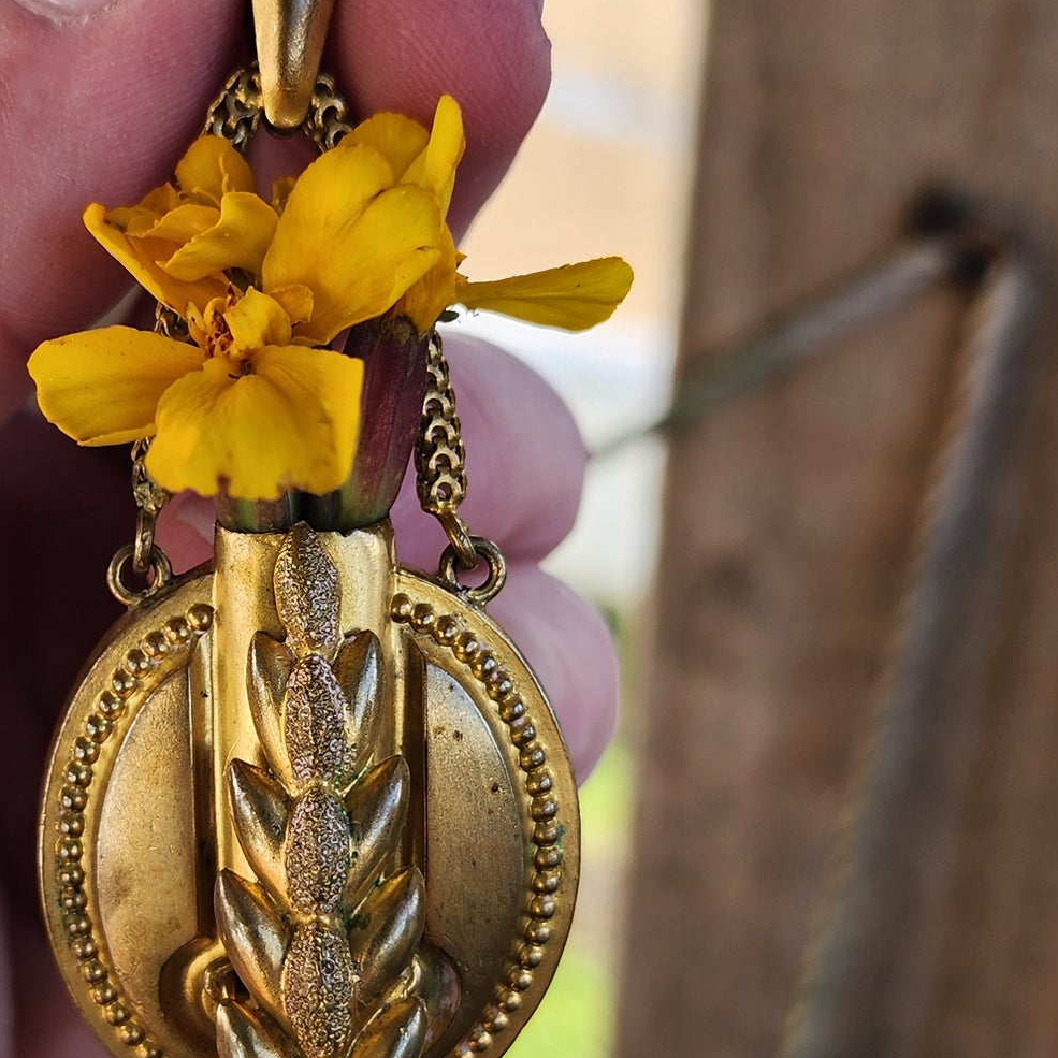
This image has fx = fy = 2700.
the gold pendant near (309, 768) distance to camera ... 7 in.
